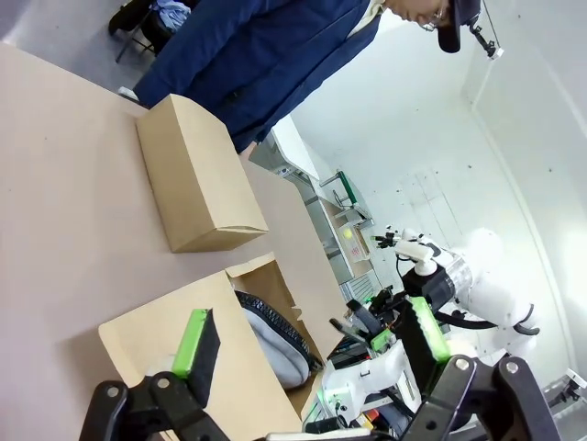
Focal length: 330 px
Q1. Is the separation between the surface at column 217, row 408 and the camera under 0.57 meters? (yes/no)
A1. Yes

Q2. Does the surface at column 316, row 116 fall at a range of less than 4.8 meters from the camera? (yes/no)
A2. Yes

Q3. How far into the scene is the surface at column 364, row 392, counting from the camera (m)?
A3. I'd say 0.99 meters.

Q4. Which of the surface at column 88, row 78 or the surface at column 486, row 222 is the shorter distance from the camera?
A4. I'd say the surface at column 88, row 78.

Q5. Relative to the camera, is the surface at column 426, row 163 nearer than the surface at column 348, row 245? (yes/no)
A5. No

